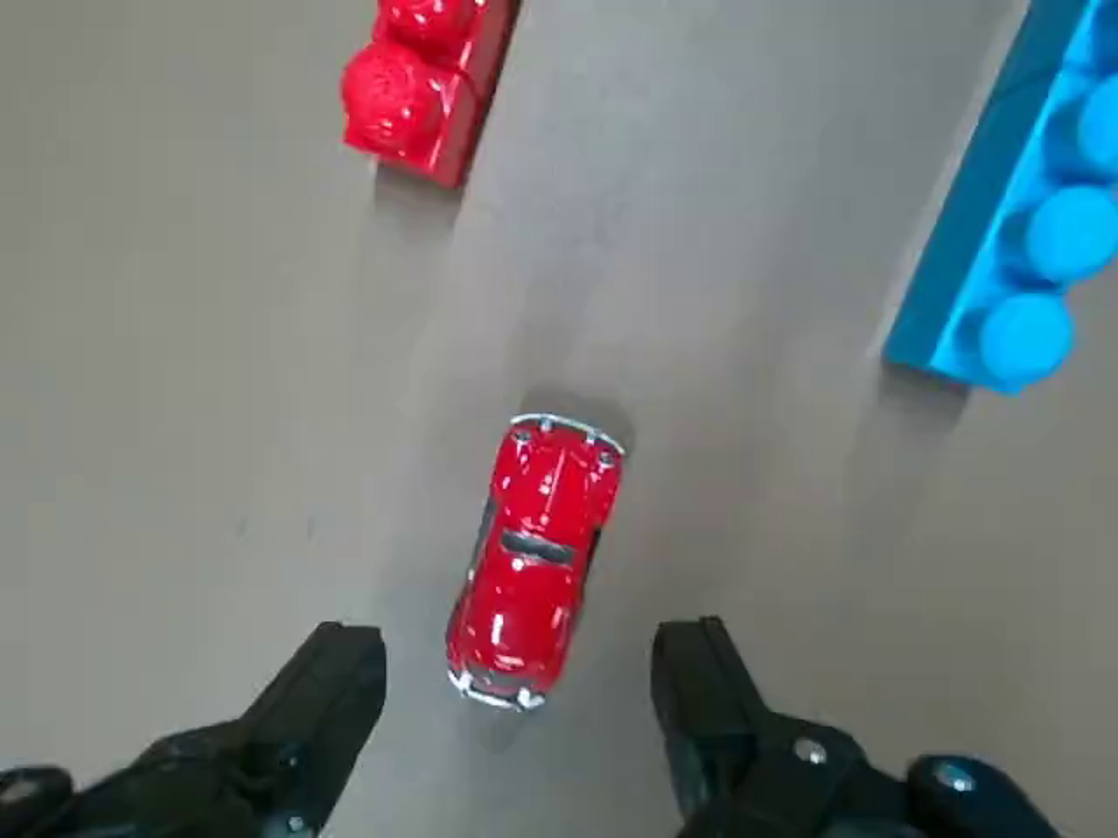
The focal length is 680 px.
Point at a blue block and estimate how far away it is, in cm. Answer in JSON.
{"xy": [1026, 227], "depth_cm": 19.5}
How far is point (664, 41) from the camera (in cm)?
23.4
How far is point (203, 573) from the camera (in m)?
0.27
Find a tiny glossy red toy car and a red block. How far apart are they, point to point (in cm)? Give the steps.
Tiny glossy red toy car: at (556, 470), depth ≈ 23.0 cm
Red block: at (416, 88), depth ≈ 19.4 cm
Difference across the image ≈ 11.9 cm
Depth difference = 23.0 − 19.4 = 3.6 cm
Distance = √(difference across the image² + depth difference²) = √(11.9² + 3.6²) = 12.4 cm
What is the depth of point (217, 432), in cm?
26.3
